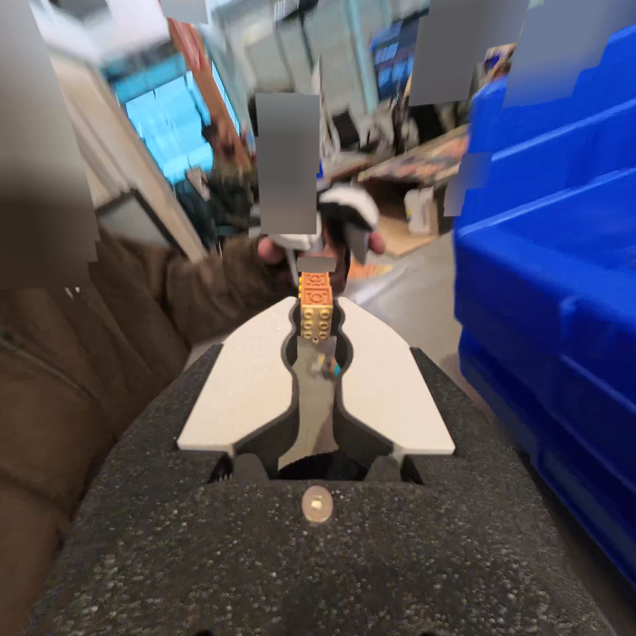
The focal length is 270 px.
Which has more distance from the camera: the grey tabletop @ (406, 302) or pixel (34, 575)?
[A] pixel (34, 575)
[B] the grey tabletop @ (406, 302)

[B]

Report the depth value at pixel (11, 468).
[A] 32.1 cm
[B] 15.3 cm

[B]

Find the distance between pixel (324, 235) and the camera.
[A] 56.5 cm
[B] 122.9 cm
[C] 25.9 cm

[C]

